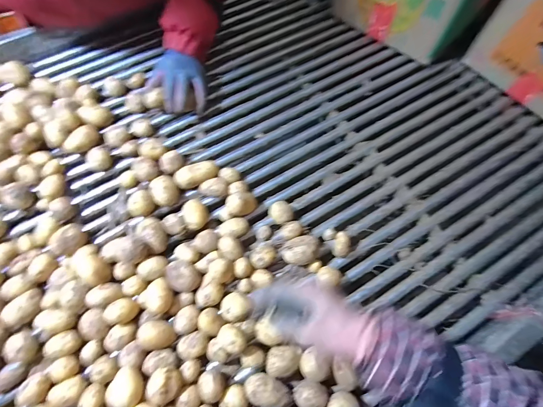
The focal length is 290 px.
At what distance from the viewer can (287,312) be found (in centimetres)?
33.6

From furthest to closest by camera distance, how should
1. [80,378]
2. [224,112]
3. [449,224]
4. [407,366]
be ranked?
[224,112], [449,224], [80,378], [407,366]

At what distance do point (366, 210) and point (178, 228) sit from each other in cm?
32.9

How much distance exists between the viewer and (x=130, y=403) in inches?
14.67

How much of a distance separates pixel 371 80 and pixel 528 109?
1.061 feet

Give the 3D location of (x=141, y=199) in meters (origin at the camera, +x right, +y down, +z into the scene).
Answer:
(-0.223, -0.007, 0.501)

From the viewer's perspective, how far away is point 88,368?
41.9cm

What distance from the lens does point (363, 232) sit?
0.514 m

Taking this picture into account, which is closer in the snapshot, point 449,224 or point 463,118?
point 449,224

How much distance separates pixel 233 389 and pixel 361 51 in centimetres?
73.0

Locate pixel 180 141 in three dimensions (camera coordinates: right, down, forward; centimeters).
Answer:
(-18.3, -12.5, 58.6)

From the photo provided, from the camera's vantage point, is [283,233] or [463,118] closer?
[283,233]

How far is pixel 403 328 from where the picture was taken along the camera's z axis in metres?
0.303

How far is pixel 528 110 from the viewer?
605 millimetres

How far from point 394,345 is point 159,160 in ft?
1.520

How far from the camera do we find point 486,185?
0.561 m

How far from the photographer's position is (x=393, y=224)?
1.731 feet

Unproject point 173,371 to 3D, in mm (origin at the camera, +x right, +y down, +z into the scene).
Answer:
(-134, 231, 400)

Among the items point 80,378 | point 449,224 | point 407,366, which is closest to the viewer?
point 407,366

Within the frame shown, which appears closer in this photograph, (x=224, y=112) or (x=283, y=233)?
(x=283, y=233)

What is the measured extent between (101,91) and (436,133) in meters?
0.705

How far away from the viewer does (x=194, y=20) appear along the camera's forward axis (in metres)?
0.575

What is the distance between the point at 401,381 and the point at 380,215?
29.2 centimetres
